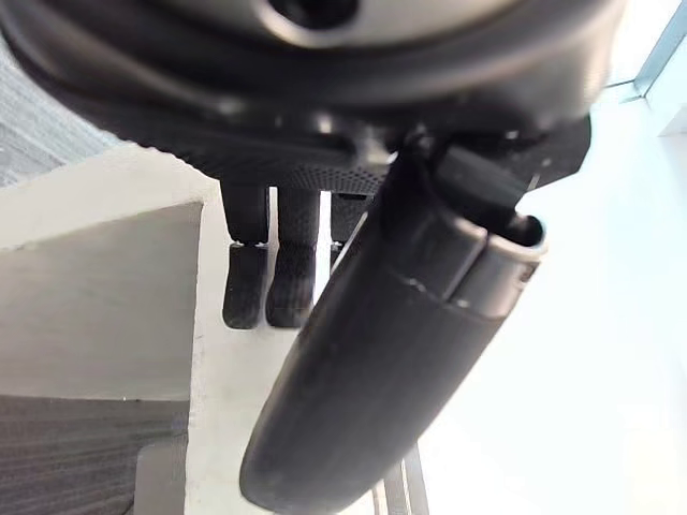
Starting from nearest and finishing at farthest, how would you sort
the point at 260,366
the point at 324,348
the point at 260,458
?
the point at 324,348 → the point at 260,458 → the point at 260,366

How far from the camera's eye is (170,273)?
0.671 ft

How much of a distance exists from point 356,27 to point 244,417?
5.51 inches

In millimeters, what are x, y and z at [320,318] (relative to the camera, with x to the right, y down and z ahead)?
(-8, 10, 69)

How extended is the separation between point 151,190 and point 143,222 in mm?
17

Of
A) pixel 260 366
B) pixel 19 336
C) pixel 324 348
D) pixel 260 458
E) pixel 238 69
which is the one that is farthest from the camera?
pixel 19 336

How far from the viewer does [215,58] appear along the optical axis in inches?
1.70

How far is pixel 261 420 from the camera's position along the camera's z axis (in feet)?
0.285

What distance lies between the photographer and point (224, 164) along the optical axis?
67mm

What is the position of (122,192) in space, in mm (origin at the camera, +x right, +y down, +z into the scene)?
(-120, -40, 165)

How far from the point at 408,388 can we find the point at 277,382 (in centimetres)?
3.5

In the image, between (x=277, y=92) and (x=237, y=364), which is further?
(x=237, y=364)

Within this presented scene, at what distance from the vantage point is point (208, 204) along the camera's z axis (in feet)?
0.508

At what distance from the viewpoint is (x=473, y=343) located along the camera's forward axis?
0.202 ft

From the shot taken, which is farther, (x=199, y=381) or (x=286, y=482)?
(x=199, y=381)

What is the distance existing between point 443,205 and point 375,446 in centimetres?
5.7

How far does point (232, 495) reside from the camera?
13.0 cm

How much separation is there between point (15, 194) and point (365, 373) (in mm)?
255

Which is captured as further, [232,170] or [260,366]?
[260,366]

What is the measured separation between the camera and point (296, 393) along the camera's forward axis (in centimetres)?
7.4

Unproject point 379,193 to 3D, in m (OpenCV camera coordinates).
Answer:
(0.004, -0.014, 0.061)

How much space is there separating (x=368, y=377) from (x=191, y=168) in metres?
0.147

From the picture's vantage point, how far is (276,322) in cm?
13.3
